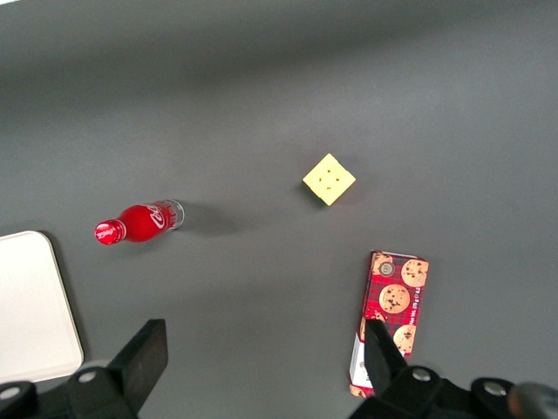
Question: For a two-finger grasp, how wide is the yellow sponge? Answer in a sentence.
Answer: The yellow sponge has a width of 0.056 meters.

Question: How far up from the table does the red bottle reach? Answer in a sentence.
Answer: The red bottle stands 0.186 meters high.

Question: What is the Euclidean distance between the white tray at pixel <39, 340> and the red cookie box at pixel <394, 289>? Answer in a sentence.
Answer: Measured point to point, the white tray at pixel <39, 340> and the red cookie box at pixel <394, 289> are 0.629 meters apart.

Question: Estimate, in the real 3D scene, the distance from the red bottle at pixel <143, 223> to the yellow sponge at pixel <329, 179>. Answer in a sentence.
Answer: Between the red bottle at pixel <143, 223> and the yellow sponge at pixel <329, 179>, the distance is 0.267 meters.

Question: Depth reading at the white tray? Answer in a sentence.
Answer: The estimated depth of the white tray from the camera is 0.601 meters.

